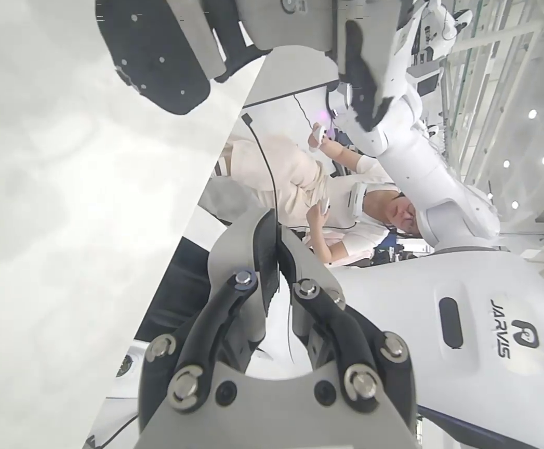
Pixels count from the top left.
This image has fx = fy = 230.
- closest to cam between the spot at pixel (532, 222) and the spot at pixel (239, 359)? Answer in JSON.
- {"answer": "spot at pixel (239, 359)"}
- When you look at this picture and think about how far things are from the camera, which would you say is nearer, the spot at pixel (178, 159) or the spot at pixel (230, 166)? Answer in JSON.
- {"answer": "spot at pixel (178, 159)"}
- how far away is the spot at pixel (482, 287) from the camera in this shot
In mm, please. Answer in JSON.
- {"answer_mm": 337}
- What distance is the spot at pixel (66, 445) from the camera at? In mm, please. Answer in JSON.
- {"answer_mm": 243}
